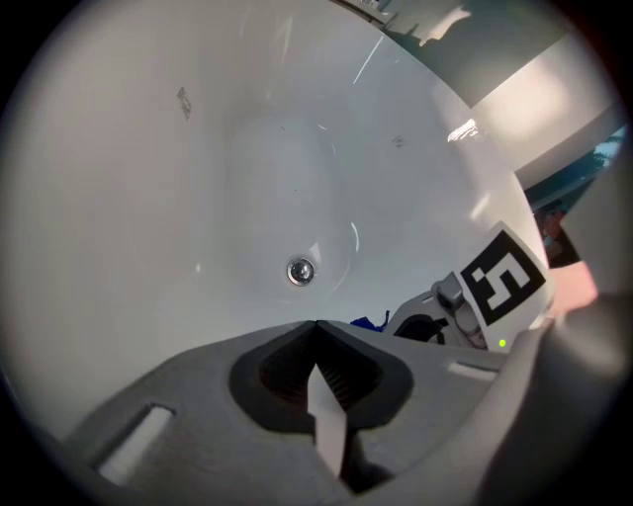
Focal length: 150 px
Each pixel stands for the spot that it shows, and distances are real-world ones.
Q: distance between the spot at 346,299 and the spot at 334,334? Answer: 30.9 cm
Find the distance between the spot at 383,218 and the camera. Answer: 38.0 cm
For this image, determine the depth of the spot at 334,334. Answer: 8.0 cm
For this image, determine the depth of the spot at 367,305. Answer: 35.0 cm
